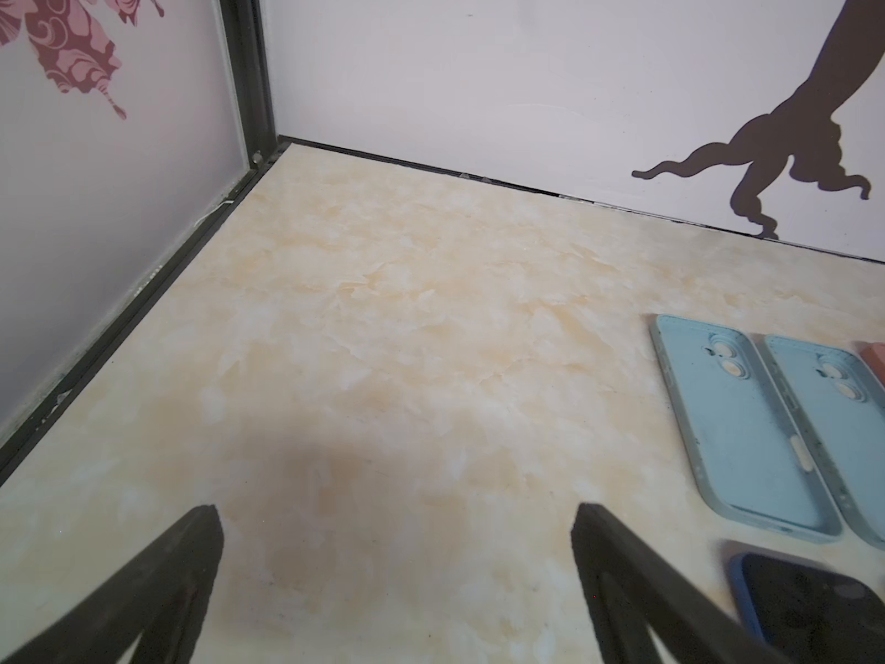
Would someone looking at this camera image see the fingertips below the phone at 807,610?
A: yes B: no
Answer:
B
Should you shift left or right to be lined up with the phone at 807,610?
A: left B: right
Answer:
B
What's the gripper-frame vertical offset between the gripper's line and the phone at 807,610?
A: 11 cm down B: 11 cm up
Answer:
A
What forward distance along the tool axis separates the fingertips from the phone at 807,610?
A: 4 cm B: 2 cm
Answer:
A
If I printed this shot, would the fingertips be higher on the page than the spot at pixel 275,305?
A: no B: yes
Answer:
A
